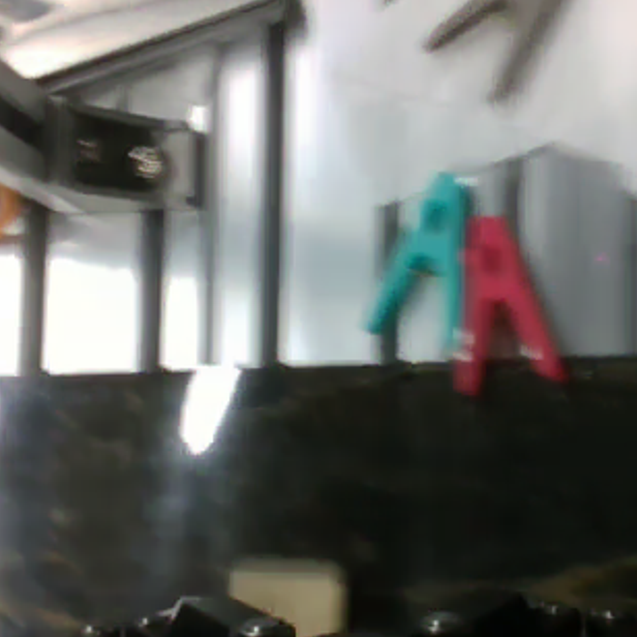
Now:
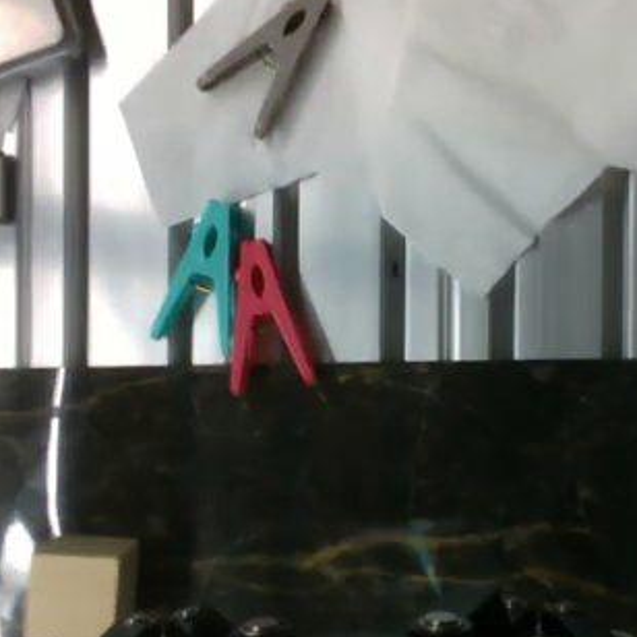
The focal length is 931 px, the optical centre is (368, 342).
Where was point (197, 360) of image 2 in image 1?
[416, 357]
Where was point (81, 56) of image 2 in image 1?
[280, 21]
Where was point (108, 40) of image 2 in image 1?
[312, 0]
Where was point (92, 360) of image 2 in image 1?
[289, 359]
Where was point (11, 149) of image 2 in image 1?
[200, 124]
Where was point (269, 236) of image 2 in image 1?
[497, 216]
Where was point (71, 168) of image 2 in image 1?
[266, 148]
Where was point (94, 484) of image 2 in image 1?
[291, 502]
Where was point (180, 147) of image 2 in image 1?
[391, 118]
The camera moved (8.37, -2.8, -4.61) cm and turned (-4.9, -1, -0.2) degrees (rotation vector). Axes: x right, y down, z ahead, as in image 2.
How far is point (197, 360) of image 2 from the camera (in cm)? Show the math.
Match in image 1: (416, 357)
Lens distortion: small
Without the rotation = (416, 357) rotated by (4.9, 1, 0.2) degrees = (433, 277)
Disparity in x = 433 − 197 = 236 px
Pixels from centre = 433 − 368 = 65 px
Depth = (focal length × move right − pixels from centre × move ahead) / disparity = (931 × 8.37 − 65 × (-4.61)) / 236 = (7792.47 − (-299.65)) / 236 = 8092.12 / 236 = 34.3 cm
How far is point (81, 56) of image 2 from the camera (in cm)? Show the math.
Match in image 1: (280, 21)
Lens distortion: small
Without the rotation = (280, 21) rotated by (4.9, 1, 0.2) degrees = (295, -71)
Disparity in x = 295 − 81 = 214 px
Pixels from centre = 295 − 368 = -73 px
Depth = (focal length × move right − pixels from centre × move ahead) / disparity = (931 × 8.37 − (-73) × (-4.61)) / 214 = (7792.47 − 336.53) / 214 = 7455.94 / 214 = 34.8 cm
